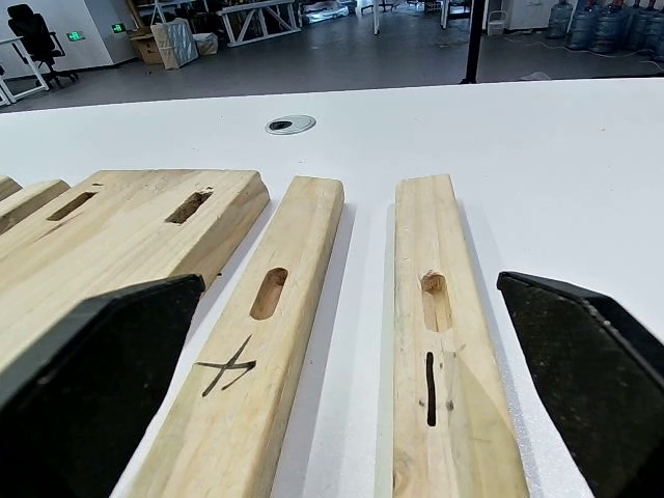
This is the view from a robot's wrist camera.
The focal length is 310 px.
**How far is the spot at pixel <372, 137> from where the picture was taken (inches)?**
12.6

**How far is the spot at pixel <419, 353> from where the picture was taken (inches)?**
4.4

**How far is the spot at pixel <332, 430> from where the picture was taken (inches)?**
4.6

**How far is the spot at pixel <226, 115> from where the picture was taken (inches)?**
16.5

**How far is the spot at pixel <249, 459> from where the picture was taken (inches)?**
3.6

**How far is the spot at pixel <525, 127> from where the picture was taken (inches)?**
11.8

